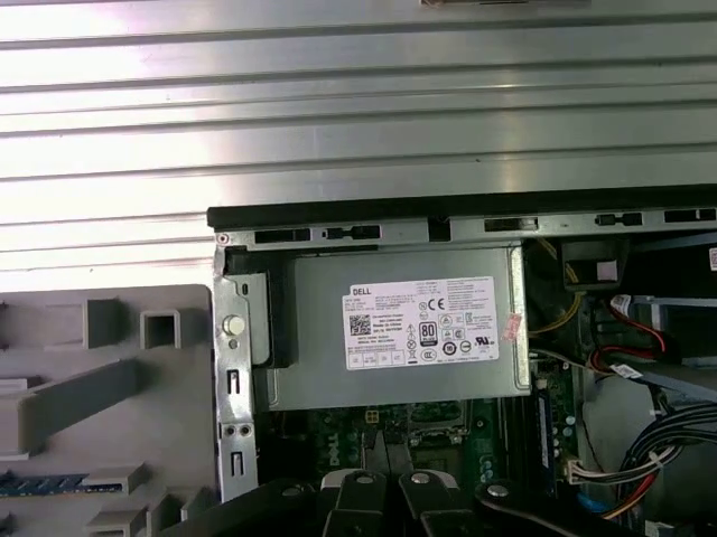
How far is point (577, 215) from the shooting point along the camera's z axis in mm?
217

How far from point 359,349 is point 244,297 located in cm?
6.2

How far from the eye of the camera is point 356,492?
10.4 centimetres

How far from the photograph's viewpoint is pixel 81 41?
0.38m

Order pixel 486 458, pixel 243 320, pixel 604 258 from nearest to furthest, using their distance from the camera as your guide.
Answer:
pixel 243 320, pixel 604 258, pixel 486 458

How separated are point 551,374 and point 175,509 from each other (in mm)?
326

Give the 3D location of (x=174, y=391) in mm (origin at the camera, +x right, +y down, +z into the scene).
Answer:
(-154, 98, 368)

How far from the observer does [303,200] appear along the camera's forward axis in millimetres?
382

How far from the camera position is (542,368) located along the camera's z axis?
0.36 meters

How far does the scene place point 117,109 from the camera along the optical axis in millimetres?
382

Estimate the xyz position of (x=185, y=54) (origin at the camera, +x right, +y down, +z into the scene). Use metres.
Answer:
(-0.152, -0.193, 0.385)

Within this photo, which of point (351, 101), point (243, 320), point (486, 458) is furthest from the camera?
point (351, 101)

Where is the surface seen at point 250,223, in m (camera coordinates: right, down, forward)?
(-0.051, -0.024, 0.210)

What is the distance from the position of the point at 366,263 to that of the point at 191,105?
26.2 cm

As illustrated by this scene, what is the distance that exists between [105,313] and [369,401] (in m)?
0.25

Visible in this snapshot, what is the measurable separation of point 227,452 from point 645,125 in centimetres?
42.8

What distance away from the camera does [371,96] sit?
1.272 ft

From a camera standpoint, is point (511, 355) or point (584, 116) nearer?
point (511, 355)

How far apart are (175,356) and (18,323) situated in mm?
134

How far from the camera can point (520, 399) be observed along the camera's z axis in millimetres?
360

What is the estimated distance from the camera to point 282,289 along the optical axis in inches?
8.47

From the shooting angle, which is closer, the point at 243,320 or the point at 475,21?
the point at 243,320

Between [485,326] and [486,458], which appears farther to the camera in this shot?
[486,458]
